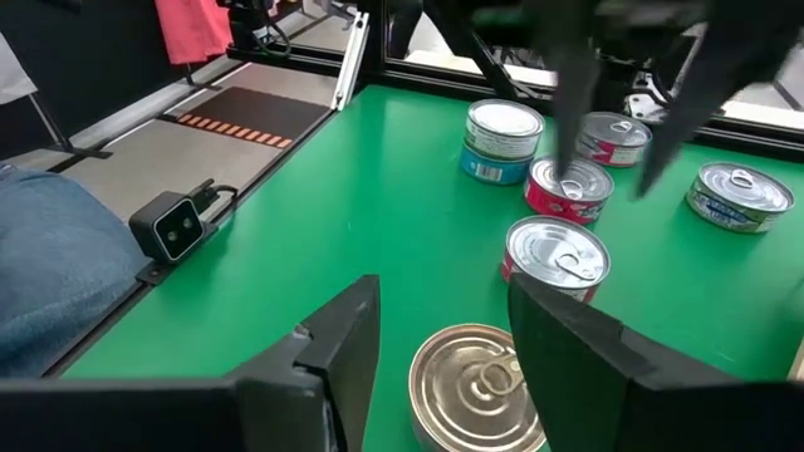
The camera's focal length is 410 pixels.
Q1. How far ahead, along the approach direction, is the blue-labelled tin @ [495, 171] from the gripper fingers? Say it as you would aloud.
A1. thirty-six centimetres

Q2. how much do we shift the wrist sideways to center the fingers on the blue-labelled tin @ [495, 171]
Say it as you would aloud.
A2. ten centimetres right

Q3. Which one is the hand closer to, the silver-lidded tin @ [557, 251] or the red-sided tin @ [570, 199]?
A3. the silver-lidded tin

